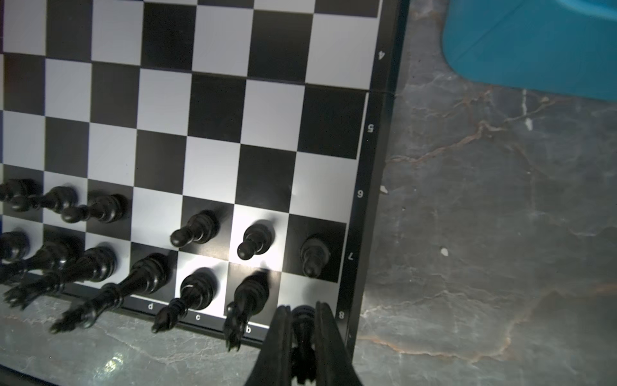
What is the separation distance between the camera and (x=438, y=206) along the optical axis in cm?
12.4

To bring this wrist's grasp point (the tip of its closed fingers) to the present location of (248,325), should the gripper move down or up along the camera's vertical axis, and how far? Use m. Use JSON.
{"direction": "down", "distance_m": 0.023}

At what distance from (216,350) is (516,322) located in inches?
7.30

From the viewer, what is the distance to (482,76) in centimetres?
11.0

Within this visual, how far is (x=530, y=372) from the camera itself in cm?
12.4

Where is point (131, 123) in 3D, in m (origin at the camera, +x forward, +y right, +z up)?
(0.125, -0.098, 0.037)

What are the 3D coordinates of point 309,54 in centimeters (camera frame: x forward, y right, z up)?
(11.0, 0.4, 6.5)

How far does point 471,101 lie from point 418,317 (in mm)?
119

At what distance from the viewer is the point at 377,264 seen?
130 millimetres

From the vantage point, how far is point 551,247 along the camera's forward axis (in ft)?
0.387

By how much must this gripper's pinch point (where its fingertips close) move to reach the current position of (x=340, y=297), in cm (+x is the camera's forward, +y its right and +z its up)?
(2.3, 2.2, -0.4)

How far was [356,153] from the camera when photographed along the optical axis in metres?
0.111

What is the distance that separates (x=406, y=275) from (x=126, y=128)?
184mm

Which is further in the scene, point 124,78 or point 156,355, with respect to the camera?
point 156,355

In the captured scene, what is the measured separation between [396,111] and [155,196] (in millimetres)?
146

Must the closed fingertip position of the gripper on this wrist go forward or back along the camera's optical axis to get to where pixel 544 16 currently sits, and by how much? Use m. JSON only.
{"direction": "back", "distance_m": 0.023}

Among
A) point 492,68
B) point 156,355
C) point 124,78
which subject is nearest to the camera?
point 492,68

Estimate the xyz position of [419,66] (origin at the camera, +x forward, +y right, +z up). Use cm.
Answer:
(11.9, 6.5, 6.4)

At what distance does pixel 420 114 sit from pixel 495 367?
0.475 ft

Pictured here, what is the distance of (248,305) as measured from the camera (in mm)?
109

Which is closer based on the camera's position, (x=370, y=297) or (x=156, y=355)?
(x=370, y=297)

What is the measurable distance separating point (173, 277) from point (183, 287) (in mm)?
16

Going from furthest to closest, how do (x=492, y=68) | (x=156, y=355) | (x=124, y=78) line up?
1. (x=156, y=355)
2. (x=124, y=78)
3. (x=492, y=68)

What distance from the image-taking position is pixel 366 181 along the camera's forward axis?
0.112 m

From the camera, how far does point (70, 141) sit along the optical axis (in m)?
0.131

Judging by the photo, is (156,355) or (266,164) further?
(156,355)

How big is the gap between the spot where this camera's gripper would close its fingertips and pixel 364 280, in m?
0.042
